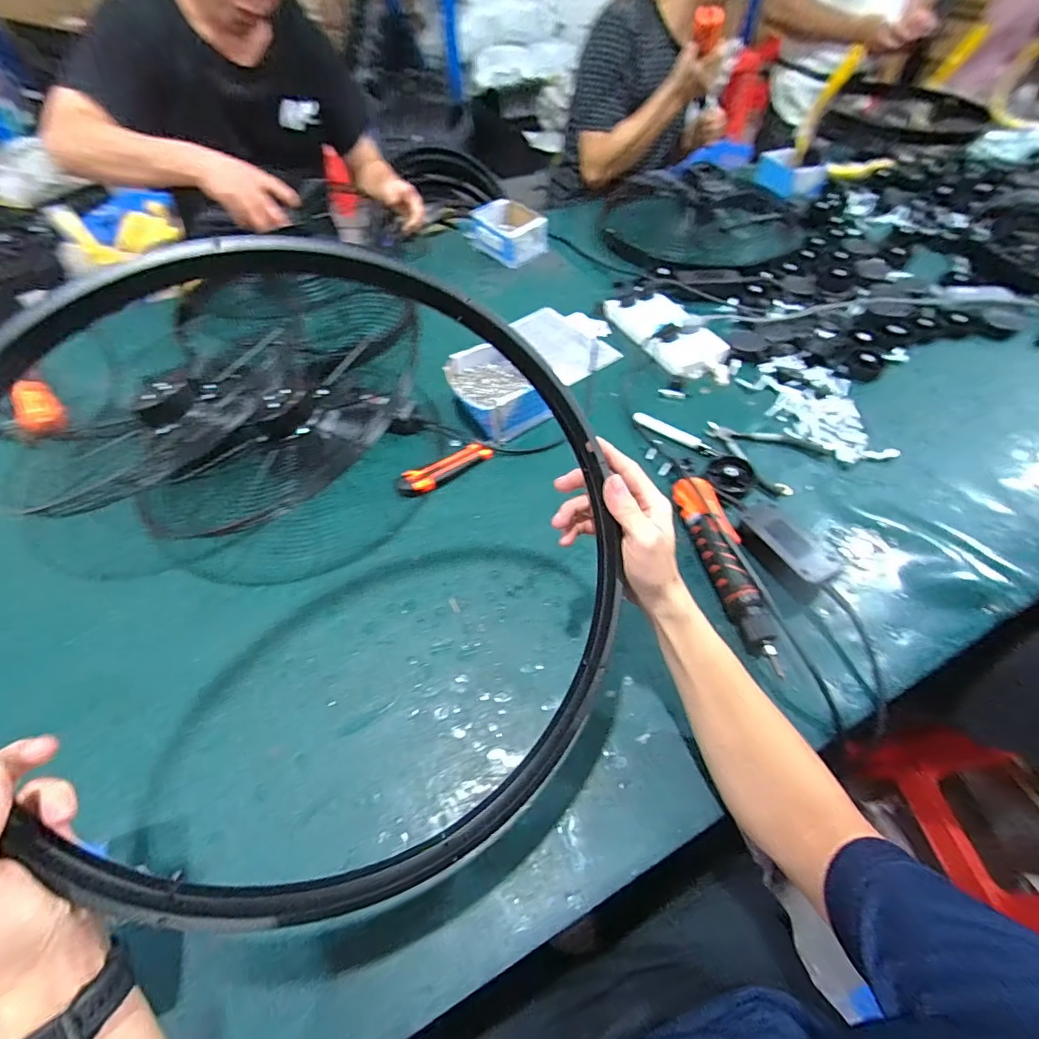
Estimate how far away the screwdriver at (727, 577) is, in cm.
57.0
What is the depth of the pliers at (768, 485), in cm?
69.8
